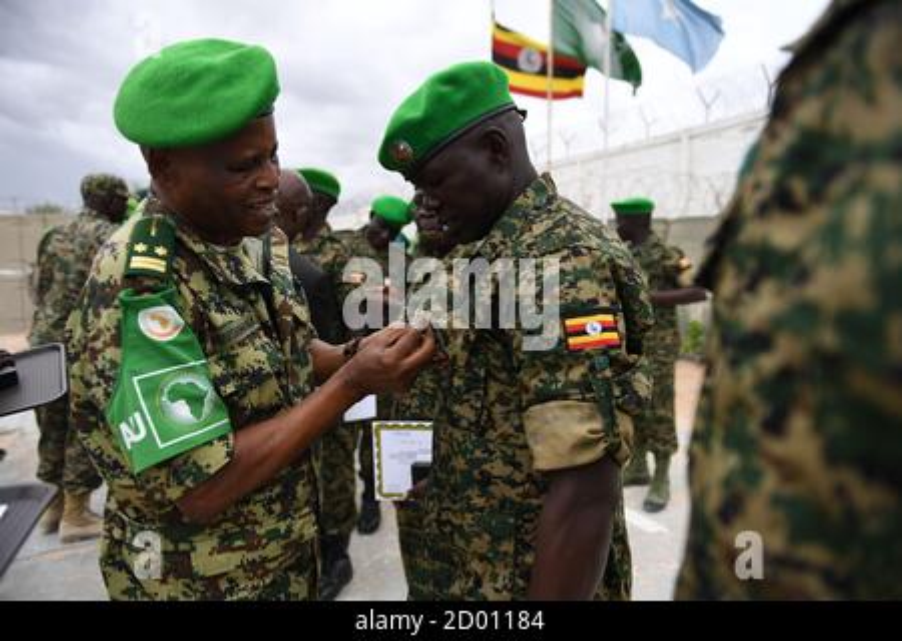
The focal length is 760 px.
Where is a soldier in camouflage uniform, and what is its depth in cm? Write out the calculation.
Location: (235, 341)
Endpoints: (203, 41), (219, 597)
Size in the image = √((219 − 203)² + (597 − 41)²) = 556 px
Real size ≈ 66.3 cm
Depth = focal length × real size / size in the image = 760 × 66.3 / 556 = 90.6 cm
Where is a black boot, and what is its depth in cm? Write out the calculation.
Location: (333, 567)
Endpoints: (331, 599), (337, 537)
Size in the image = √((337 − 331)² + (599 − 537)²) = 62 px
Real size ≈ 15.9 cm
Depth = focal length × real size / size in the image = 760 × 15.9 / 62 = 194.9 cm
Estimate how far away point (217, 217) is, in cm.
93.7
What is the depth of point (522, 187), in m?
0.99
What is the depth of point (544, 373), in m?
0.85
